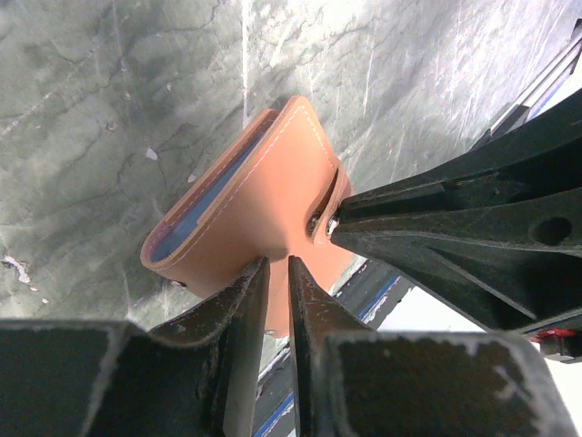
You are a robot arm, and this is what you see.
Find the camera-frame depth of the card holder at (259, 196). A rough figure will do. Somewhere near 127 millimetres.
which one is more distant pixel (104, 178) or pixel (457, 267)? It would be pixel (457, 267).
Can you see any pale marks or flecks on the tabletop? Yes, several pale marks and flecks.
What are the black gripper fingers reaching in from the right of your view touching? The small strap on the tan leather-like holder.
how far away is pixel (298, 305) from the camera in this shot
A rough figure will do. Depth: 93 millimetres.
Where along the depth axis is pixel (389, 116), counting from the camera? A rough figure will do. The camera is 201 millimetres from pixel (389, 116).
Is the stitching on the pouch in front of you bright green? No, the stitching is pale.
